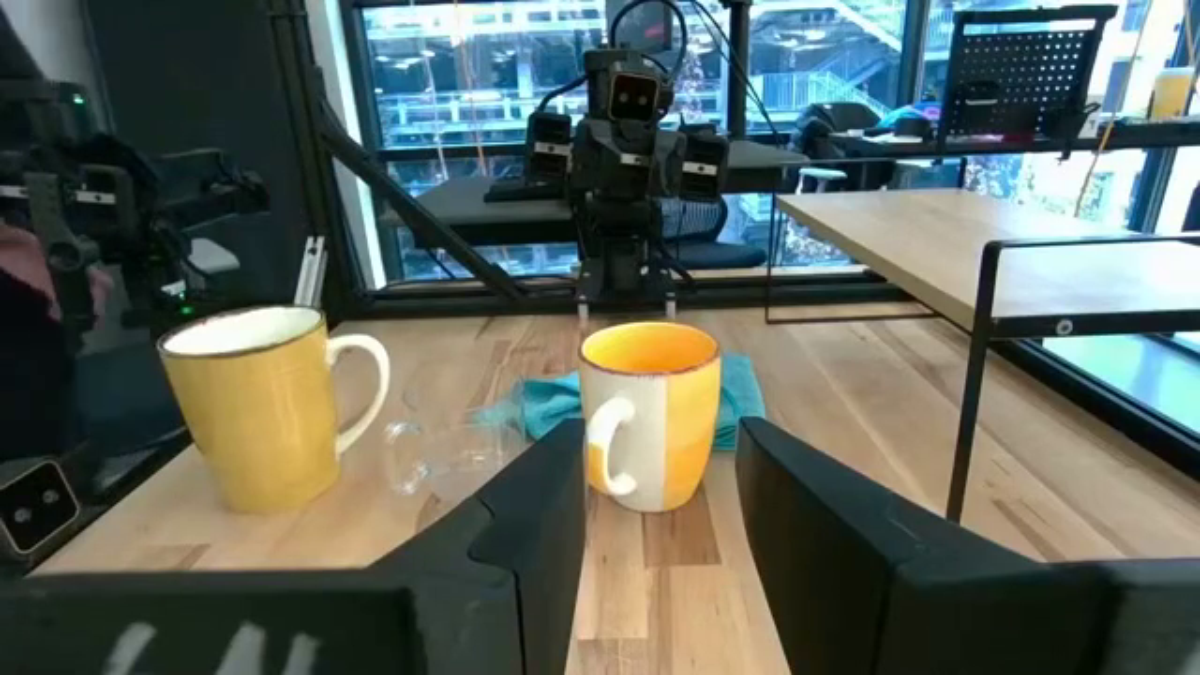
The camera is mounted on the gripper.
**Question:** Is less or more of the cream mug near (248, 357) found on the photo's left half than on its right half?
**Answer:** more

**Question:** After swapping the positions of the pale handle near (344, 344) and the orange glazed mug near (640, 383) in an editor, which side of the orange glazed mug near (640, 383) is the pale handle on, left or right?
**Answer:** right

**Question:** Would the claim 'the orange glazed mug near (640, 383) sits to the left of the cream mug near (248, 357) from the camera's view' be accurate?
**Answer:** no

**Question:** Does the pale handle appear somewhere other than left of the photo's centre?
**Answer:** no

